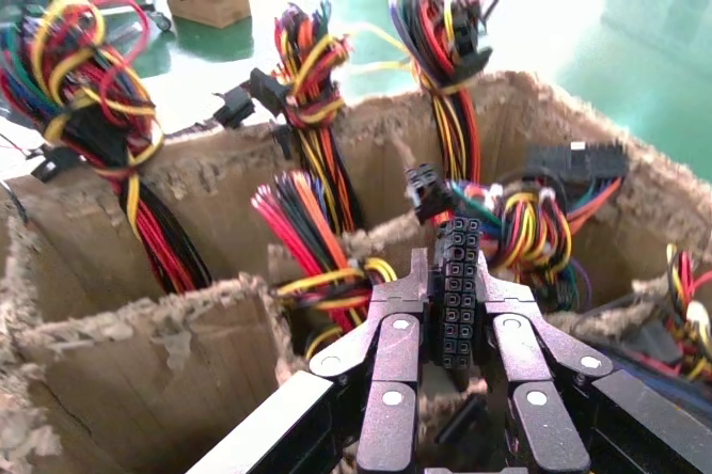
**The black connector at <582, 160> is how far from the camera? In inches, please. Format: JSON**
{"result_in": 9.2}

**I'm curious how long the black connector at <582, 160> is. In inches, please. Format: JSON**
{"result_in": 1.9}

